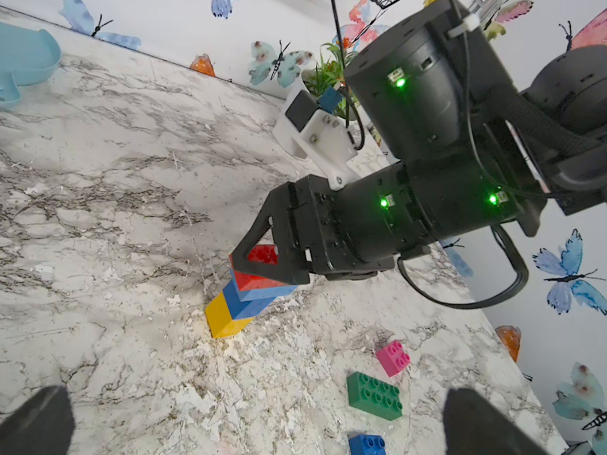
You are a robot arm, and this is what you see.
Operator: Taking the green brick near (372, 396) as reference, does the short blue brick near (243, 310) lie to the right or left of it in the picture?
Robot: left
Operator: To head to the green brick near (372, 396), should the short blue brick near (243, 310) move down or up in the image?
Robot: down
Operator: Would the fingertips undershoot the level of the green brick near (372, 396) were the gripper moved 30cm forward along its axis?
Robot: No
